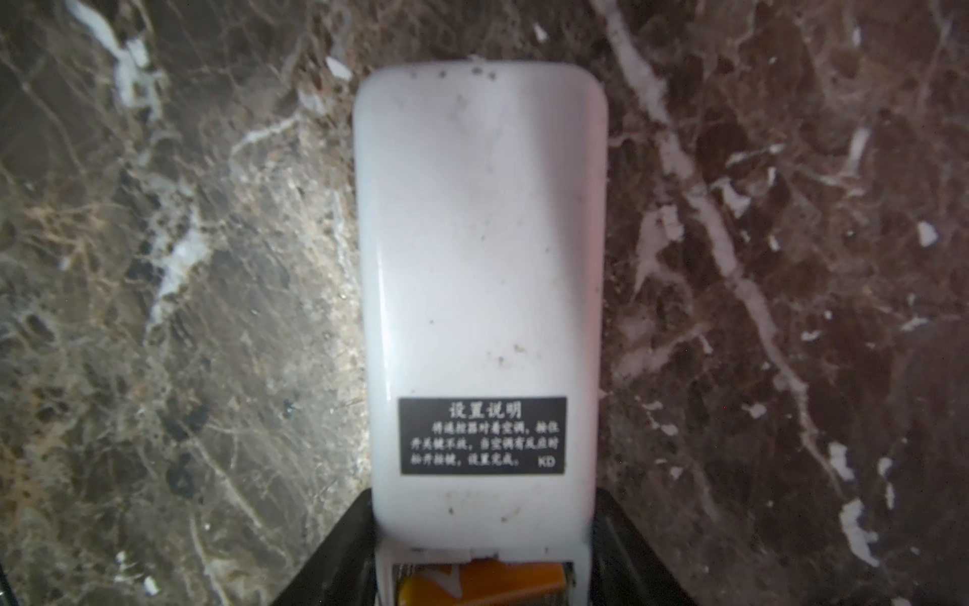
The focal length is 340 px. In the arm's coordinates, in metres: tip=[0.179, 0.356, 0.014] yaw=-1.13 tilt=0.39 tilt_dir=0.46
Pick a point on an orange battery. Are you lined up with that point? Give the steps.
Orange battery: at (482, 582)
Spot straight below the gripper: (476, 510)
Offset right in the image ≈ 0.001 m
Offset up in the image ≈ -0.007 m
Image right, in the arm's axes = (cos(yaw), sin(yaw)) = (cos(-1.13), sin(-1.13)) = (0.427, -0.904)
Image up, in the arm's axes = (-sin(yaw), cos(yaw)) = (0.904, 0.427)
Move = offset right * image right + offset up * image up = 0.001 * (0.427, -0.904) + (-0.007) * (0.904, 0.427) = (-0.006, -0.004) m
Target = tip + move = (0.179, 0.356) + (-0.006, -0.004) = (0.173, 0.352) m
Distance to move = sqrt((-0.006)^2 + (-0.004)^2) = 0.007 m
Lined up (within 0.02 m)? 0.007 < 0.02, so yes
